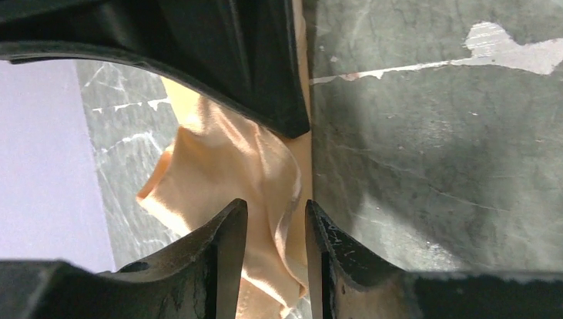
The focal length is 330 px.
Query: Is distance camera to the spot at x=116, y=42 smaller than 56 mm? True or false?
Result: false
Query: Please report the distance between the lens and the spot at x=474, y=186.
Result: about 11.9 cm
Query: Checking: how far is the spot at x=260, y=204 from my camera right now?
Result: about 16.6 cm
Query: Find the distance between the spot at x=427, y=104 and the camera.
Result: about 12.7 cm
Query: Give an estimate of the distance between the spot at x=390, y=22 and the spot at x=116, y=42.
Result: about 10.1 cm
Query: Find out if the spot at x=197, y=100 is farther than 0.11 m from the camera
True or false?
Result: true
